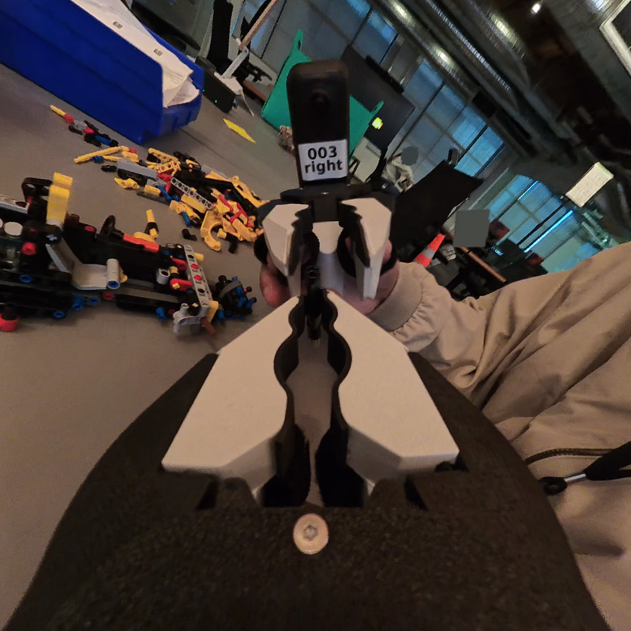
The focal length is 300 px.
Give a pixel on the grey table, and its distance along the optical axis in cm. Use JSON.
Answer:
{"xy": [54, 392], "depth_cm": 15.6}

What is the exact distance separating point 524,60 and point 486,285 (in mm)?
3177

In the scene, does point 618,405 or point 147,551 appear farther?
point 618,405

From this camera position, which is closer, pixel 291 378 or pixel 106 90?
pixel 291 378

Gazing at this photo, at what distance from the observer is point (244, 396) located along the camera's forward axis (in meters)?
0.079

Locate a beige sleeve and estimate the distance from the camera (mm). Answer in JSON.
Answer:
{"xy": [541, 353], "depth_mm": 344}

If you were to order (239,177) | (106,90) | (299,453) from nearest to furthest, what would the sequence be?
(299,453)
(106,90)
(239,177)

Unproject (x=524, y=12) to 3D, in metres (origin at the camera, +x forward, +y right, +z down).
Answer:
(3.655, 2.468, -3.561)

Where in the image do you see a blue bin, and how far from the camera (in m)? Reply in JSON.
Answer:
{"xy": [74, 61], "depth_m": 0.358}

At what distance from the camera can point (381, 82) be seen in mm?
4996

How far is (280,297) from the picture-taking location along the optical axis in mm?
222

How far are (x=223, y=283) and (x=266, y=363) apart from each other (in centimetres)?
20.3

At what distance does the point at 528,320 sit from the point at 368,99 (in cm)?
588.1

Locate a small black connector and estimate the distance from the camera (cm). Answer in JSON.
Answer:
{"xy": [312, 314], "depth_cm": 13.7}

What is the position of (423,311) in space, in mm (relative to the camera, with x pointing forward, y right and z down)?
(386, 138, -5)

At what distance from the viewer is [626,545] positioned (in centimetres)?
19.0

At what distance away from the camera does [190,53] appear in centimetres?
130.3

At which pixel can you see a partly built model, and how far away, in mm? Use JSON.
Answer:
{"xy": [74, 267], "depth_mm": 193}

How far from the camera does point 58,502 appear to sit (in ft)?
0.417

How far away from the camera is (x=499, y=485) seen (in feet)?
0.195

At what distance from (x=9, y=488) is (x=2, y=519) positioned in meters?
0.012

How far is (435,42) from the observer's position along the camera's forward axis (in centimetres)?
493.3
